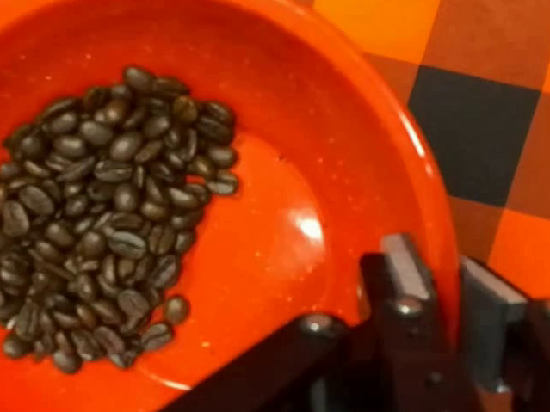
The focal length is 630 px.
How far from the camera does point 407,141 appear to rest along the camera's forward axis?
158mm

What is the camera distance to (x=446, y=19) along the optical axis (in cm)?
20.9

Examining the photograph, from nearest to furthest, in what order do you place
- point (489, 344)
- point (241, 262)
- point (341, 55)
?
point (489, 344) < point (341, 55) < point (241, 262)

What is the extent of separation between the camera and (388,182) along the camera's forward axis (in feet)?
0.565

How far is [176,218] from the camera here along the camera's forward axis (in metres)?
0.211

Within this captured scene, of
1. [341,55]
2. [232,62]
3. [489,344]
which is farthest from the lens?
[232,62]

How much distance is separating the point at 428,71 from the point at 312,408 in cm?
13.1

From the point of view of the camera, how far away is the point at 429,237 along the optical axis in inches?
6.15

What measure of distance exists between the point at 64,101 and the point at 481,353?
0.473ft

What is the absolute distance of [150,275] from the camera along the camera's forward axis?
0.212 m

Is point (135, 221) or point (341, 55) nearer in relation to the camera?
point (341, 55)

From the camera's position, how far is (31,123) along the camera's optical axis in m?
0.201

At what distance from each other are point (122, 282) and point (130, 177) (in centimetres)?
3.5

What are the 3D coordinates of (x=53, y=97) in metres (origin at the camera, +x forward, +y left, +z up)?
(0.200, 0.069, 0.034)

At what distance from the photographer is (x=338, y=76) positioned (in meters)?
0.162

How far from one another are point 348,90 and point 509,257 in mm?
85

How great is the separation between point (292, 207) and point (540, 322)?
0.103m

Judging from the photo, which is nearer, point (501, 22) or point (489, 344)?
point (489, 344)

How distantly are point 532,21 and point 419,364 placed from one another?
0.149 meters

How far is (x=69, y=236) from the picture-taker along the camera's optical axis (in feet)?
0.676

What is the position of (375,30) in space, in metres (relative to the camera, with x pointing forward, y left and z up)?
(0.213, -0.034, 0.059)

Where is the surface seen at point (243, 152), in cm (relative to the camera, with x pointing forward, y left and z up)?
(21.2, 1.0, 1.8)
